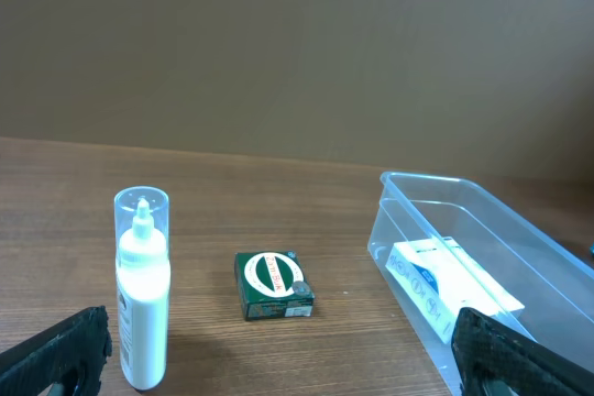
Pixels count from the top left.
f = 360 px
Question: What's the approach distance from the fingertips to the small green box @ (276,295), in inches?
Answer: 6.9 in.

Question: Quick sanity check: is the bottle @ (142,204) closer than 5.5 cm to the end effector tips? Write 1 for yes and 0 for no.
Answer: 0

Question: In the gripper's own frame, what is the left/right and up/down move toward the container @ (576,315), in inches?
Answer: Right 10.0 in and down 6.0 in.

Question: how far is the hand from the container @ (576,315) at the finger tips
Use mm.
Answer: 336 mm.

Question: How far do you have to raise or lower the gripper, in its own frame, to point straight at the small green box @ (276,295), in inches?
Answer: Down 5.6 in.

